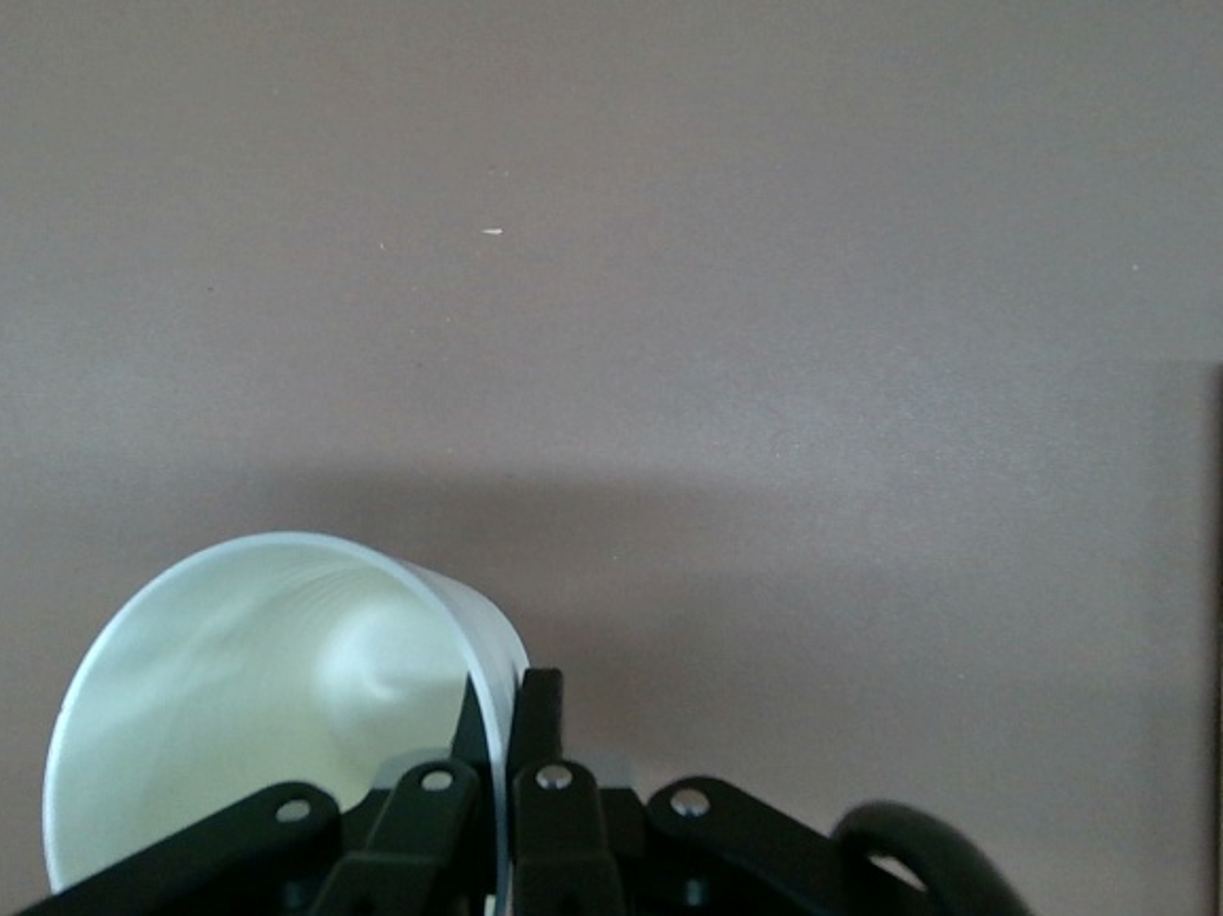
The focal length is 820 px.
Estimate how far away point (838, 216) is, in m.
0.259
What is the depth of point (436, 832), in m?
0.104
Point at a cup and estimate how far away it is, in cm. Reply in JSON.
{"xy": [288, 656], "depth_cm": 18.4}
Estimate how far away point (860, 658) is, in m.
0.248
